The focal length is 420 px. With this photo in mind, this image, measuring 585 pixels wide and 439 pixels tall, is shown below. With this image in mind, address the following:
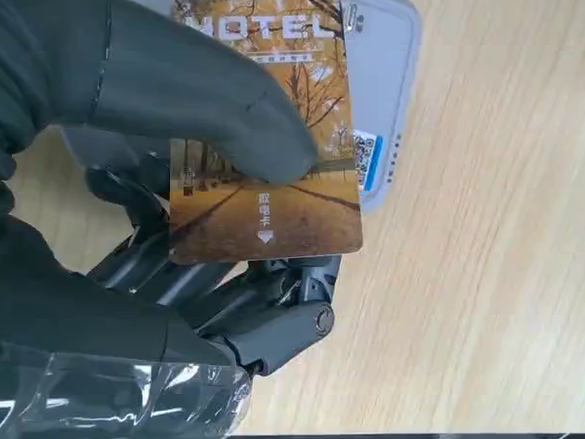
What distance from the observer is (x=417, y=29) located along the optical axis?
181 millimetres

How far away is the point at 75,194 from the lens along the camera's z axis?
175mm

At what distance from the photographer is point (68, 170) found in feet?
0.562

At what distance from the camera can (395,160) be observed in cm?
19.2

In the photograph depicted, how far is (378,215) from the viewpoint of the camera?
7.86 inches

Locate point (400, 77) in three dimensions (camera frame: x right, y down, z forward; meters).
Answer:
(0.047, -0.061, 0.183)

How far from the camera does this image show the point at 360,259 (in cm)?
20.1

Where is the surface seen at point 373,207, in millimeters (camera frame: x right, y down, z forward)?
(37, -5, 194)

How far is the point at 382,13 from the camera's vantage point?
0.172 meters

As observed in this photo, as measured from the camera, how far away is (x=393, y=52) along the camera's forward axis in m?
0.178

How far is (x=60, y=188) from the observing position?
17.3 cm
